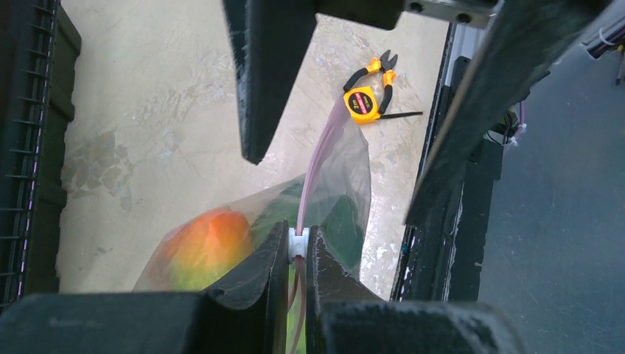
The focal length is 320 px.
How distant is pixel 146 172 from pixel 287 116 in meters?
0.213

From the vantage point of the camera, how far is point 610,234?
20.71 inches

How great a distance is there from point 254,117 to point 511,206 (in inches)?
20.35

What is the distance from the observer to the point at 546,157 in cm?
55.0

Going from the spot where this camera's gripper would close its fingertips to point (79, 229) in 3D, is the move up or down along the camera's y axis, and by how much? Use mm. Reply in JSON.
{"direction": "down", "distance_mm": 39}

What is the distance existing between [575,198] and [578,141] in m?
0.115

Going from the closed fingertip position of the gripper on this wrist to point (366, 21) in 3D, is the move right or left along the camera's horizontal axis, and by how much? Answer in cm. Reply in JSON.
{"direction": "right", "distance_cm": 3.0}

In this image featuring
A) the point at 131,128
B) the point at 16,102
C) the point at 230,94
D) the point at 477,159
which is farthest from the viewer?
the point at 477,159

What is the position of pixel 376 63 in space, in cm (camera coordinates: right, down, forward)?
(10.1, -19.2, 52.8)

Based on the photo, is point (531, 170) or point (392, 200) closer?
point (392, 200)

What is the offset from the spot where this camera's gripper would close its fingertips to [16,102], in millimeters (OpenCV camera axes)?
(-280, -97, 154)

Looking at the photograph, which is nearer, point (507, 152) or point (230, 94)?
point (230, 94)

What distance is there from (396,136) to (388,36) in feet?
0.647

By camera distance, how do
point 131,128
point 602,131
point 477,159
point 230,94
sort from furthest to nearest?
1. point 602,131
2. point 477,159
3. point 230,94
4. point 131,128

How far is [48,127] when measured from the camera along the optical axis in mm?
364

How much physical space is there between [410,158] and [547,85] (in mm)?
341

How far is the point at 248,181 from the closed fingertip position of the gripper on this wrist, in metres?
0.311

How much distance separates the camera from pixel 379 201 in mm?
474

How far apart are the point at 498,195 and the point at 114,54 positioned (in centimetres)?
63.0

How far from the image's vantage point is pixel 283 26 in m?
0.114

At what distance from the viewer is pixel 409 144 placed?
51.4 cm

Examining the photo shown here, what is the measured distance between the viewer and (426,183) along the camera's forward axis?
0.103 m

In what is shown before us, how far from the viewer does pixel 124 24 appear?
19.03 inches

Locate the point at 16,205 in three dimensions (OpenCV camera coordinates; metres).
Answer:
(-0.271, 0.024, 0.284)

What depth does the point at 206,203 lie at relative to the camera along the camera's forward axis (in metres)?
0.427

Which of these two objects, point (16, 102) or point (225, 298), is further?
point (16, 102)

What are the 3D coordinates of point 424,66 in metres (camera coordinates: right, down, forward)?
(0.193, -0.202, 0.569)
